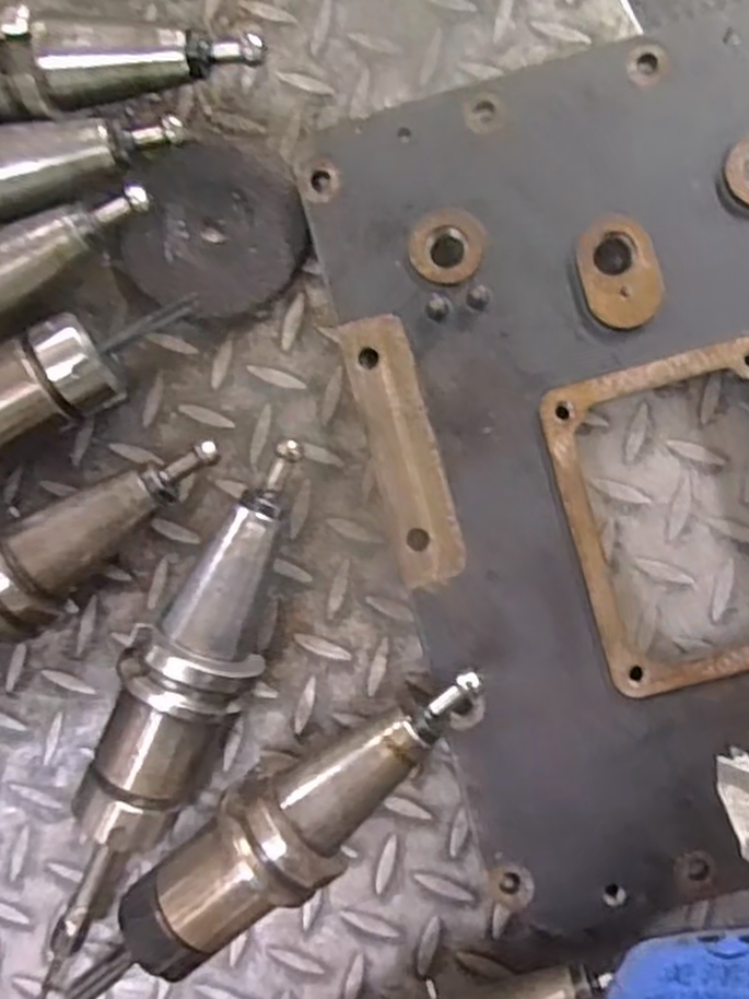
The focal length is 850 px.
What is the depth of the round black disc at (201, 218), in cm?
42.8
